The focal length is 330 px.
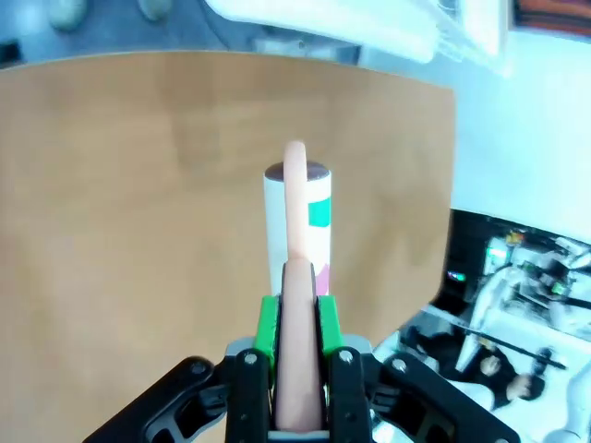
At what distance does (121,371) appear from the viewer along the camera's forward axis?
335 mm

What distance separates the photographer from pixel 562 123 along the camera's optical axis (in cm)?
107.1

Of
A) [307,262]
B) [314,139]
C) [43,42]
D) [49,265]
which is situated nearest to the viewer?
[307,262]

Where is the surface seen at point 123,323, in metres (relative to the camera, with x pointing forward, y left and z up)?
(0.327, 0.190, -0.107)

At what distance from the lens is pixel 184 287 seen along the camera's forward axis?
37.0cm

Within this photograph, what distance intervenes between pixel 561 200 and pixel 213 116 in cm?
153.8

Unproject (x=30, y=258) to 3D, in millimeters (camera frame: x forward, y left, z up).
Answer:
(245, 249, -30)

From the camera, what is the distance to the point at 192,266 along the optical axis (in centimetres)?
37.2

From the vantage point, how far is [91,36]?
0.767 m

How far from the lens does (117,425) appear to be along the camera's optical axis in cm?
6.7

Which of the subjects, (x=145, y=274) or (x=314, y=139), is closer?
(x=145, y=274)

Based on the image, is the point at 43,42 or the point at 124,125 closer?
the point at 124,125

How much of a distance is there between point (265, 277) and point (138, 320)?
0.179 meters

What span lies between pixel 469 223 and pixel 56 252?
1853 millimetres

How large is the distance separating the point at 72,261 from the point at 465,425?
13.14 inches

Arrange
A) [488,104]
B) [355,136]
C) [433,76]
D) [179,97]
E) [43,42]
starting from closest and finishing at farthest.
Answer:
[179,97] < [355,136] < [43,42] < [488,104] < [433,76]

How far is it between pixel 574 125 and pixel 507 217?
566 mm

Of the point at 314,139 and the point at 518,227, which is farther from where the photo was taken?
the point at 518,227

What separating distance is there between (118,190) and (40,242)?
9.4 centimetres

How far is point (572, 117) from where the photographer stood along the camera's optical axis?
1.031 metres

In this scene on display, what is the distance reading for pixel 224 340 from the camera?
42.9cm

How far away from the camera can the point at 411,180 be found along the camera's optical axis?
0.664m

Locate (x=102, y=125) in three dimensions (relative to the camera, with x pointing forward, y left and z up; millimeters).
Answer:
(265, 177, 93)
